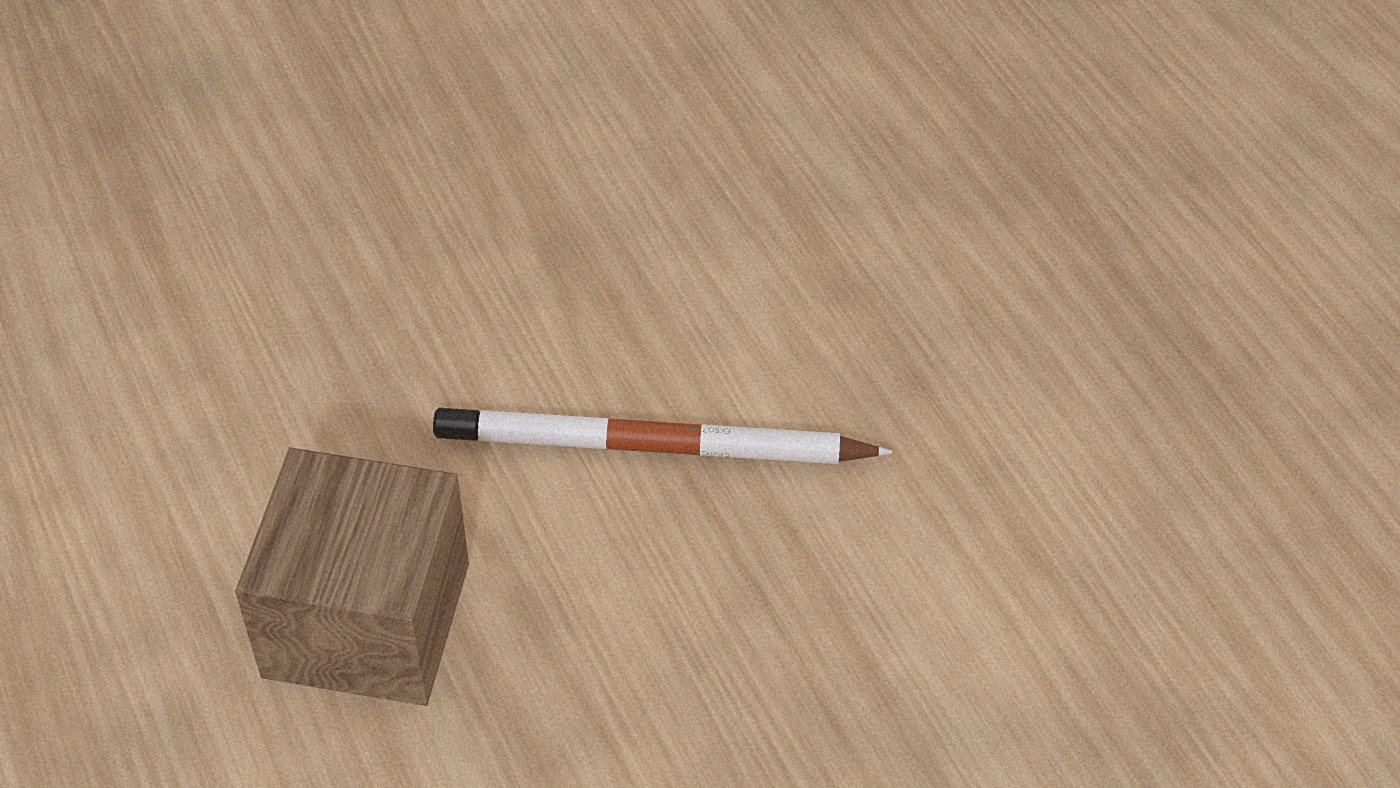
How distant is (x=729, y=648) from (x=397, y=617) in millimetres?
105

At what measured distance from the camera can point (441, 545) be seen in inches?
23.09

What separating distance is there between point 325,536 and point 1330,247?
0.36 m

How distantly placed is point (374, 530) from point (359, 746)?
0.212 ft

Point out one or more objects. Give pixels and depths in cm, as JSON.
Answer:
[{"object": "cube", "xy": [355, 576], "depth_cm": 57.0}]

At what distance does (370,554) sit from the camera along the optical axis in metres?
0.57

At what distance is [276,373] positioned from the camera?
0.68m

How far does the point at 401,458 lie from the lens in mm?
656

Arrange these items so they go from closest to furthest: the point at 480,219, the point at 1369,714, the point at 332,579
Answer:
the point at 332,579, the point at 1369,714, the point at 480,219

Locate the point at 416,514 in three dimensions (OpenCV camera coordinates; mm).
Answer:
(-79, 34, 583)

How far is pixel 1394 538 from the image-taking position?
64.3 cm

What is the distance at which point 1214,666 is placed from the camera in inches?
24.19

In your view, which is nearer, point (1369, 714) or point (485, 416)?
point (1369, 714)

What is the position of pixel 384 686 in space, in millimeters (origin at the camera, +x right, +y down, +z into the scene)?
(-90, 84, 595)

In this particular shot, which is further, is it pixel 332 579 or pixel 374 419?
pixel 374 419

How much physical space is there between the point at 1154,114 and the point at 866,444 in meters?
0.19

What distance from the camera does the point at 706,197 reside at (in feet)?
2.38

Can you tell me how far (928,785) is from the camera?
1.933 ft
